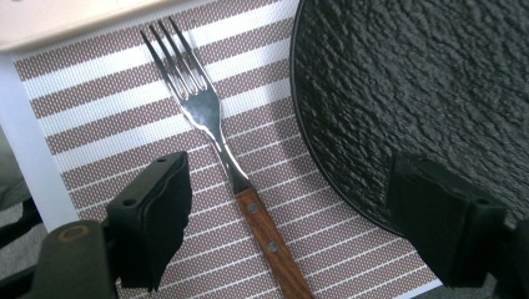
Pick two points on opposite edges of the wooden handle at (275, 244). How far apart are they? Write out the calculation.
True size ≈ 1.4 cm
Edges: (263, 251), (283, 241)
Size in the image = sqrt((283 - 263)^2 + (251 - 241)^2) = 22 px
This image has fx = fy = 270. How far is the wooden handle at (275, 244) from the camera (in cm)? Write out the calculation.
Depth = focal length * true size / size in the image = 270 * 1.4 / 22 = 17.2 cm
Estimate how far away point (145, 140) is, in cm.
16.4
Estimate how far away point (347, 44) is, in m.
0.158
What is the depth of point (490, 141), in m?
0.173
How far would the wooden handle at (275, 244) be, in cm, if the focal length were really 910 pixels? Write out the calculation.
Depth = focal length * true size / size in the image = 910 * 1.4 / 22 = 57.9 cm
